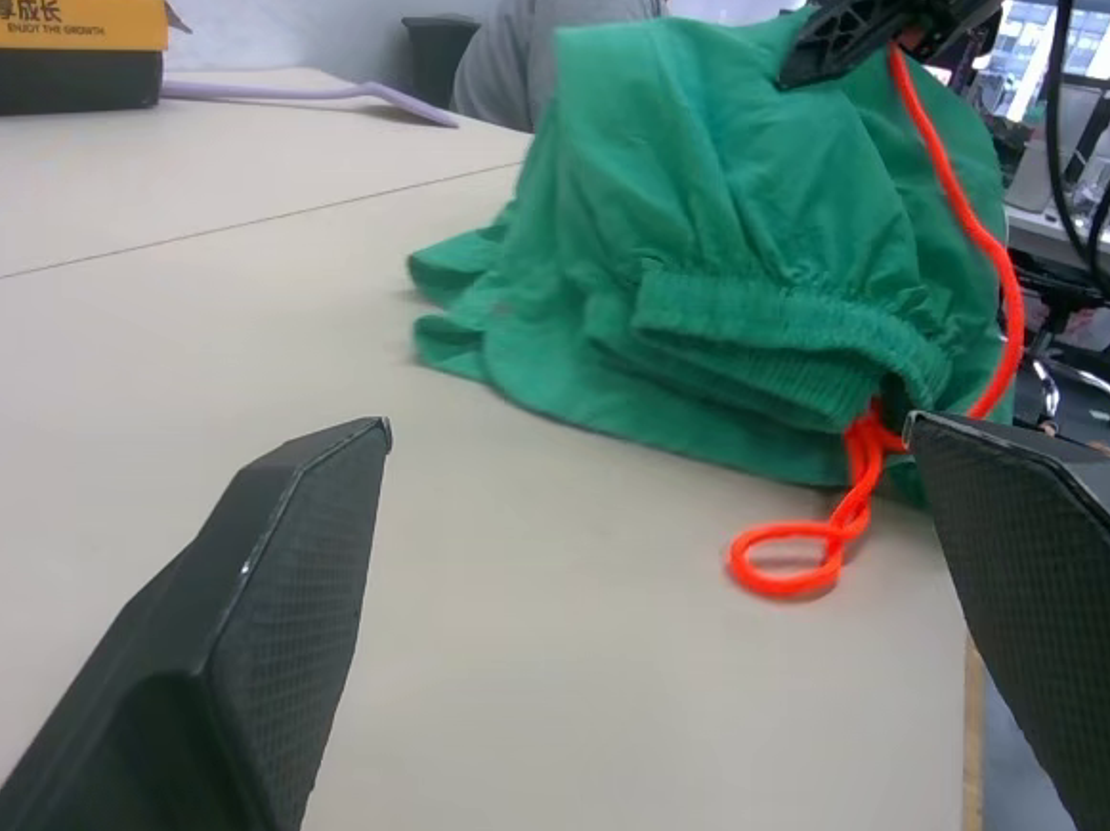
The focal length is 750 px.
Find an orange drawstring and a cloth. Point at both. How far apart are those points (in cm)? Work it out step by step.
Orange drawstring: at (868, 440), depth: about 26.4 cm
Cloth: at (728, 258), depth: about 25.8 cm
Offset in the image plane: about 8.1 cm
Depth offset = 26.4 - 25.8 = 0.6 cm
Distance = sqrt(offset in the image plane^2 + depth offset^2) = sqrt(8.1^2 + 0.6^2) = 8.1 cm
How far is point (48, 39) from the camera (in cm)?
49.5
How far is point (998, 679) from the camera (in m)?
0.078
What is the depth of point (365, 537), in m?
0.091
